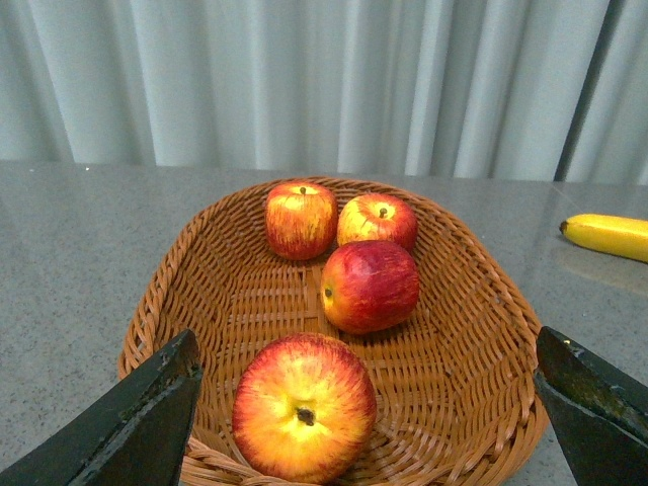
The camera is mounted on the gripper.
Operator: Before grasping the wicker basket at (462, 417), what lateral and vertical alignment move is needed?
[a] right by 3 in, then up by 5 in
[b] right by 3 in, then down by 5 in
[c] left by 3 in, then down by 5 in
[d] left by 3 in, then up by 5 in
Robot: b
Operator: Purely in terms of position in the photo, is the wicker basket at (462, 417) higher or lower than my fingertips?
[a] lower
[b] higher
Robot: a
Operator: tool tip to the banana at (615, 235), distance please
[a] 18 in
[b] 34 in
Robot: a
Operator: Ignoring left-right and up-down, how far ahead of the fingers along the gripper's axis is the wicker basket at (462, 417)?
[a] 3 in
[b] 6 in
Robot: a
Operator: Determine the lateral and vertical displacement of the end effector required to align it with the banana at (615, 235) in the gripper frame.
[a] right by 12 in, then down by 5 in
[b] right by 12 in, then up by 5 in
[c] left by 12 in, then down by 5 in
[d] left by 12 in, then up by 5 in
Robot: a
